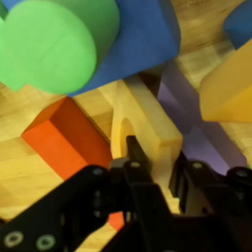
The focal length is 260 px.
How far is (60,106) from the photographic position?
0.201m

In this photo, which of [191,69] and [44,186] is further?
[44,186]

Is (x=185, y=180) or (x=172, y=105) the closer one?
(x=185, y=180)

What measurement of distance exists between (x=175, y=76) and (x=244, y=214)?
10.3 cm

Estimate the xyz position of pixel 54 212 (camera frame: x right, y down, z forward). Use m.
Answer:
(-0.026, 0.031, 0.090)

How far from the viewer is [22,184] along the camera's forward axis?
310 mm

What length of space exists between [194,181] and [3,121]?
0.672ft

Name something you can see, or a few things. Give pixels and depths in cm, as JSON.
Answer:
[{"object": "red block", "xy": [77, 140], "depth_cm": 20.3}, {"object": "purple block", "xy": [203, 146], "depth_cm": 16.6}, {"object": "blue block", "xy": [144, 38], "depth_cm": 13.0}, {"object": "green cylinder", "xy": [49, 46], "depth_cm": 9.4}]

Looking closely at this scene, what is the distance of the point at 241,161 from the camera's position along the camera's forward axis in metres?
0.193

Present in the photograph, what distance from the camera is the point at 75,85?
10.1cm

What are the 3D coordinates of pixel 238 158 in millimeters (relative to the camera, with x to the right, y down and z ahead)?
(80, 24, 192)

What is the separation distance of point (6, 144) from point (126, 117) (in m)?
0.163

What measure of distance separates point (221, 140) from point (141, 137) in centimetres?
6.7

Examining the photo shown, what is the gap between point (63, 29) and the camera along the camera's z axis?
89mm

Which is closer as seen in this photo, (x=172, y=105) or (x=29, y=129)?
(x=172, y=105)

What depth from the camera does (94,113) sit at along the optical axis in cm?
22.0

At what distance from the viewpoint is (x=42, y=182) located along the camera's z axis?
0.977 ft

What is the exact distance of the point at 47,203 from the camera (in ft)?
0.311
